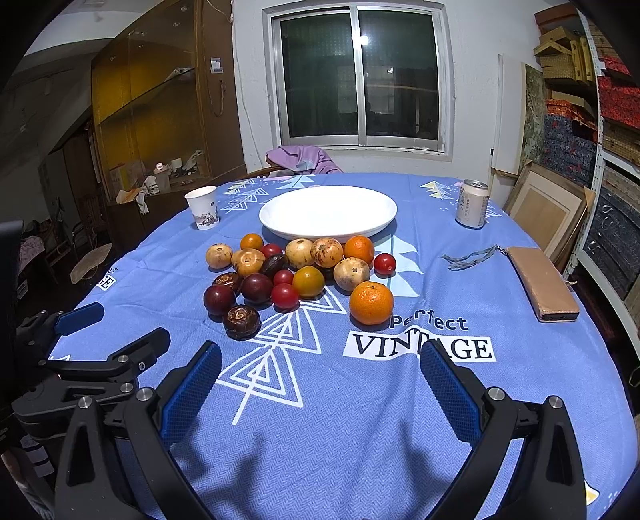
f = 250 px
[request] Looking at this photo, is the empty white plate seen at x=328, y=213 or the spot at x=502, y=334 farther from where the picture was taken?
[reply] The empty white plate seen at x=328, y=213
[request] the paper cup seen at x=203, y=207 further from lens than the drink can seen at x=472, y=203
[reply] Yes
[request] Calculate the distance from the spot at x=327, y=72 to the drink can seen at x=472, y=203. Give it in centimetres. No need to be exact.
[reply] 148cm
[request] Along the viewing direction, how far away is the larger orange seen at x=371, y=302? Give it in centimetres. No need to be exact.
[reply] 24cm
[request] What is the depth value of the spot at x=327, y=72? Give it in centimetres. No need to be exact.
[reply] 124cm
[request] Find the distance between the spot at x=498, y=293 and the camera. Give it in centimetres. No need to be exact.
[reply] 27cm
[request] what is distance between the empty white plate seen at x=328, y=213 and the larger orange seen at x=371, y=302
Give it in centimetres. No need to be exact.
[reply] 29cm
